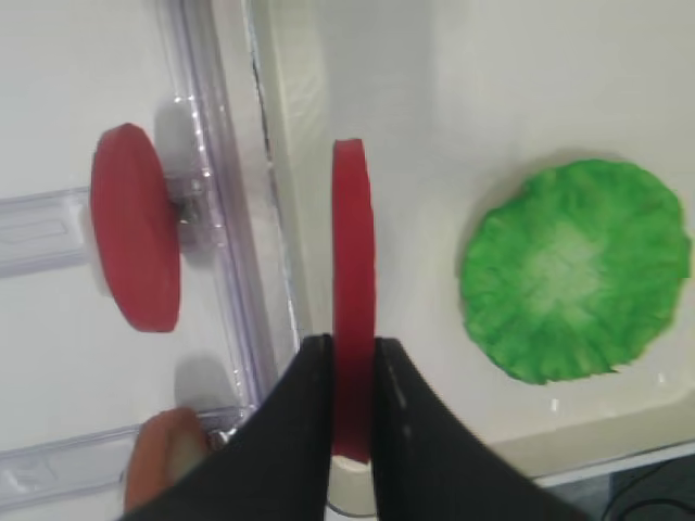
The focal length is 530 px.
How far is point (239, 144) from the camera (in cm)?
23.9
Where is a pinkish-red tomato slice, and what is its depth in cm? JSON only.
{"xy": [353, 262], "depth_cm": 10.7}
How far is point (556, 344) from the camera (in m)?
0.280
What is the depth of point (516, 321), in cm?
27.3
